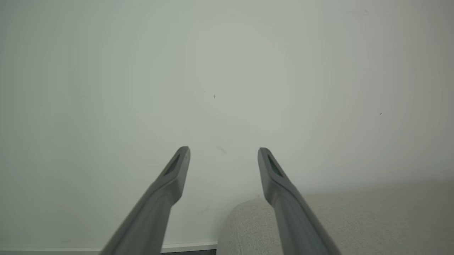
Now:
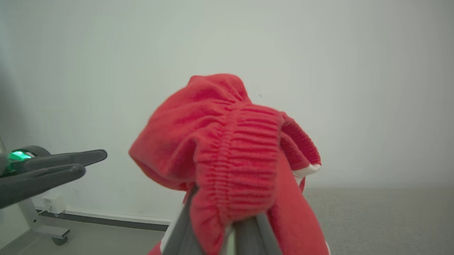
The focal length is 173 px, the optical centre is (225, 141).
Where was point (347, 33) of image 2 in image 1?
[303, 42]
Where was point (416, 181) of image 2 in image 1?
[355, 183]
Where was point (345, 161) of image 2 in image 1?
[299, 167]
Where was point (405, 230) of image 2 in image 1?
[365, 236]
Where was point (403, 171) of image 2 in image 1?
[346, 175]
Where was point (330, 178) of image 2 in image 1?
hidden
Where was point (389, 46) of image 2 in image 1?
[338, 59]
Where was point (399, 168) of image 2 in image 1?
[342, 172]
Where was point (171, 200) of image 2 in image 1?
[105, 222]
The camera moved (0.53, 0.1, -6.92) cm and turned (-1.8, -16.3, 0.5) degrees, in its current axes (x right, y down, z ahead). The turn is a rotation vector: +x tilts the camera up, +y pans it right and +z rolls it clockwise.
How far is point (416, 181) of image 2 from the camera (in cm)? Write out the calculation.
Match in image 1: (355, 183)
Lens distortion: too large to triangulate
Depth by eye: about 53.9 cm
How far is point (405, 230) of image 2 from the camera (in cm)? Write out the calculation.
Match in image 1: (365, 236)
Lens distortion: too large to triangulate
Depth by eye: about 29.4 cm
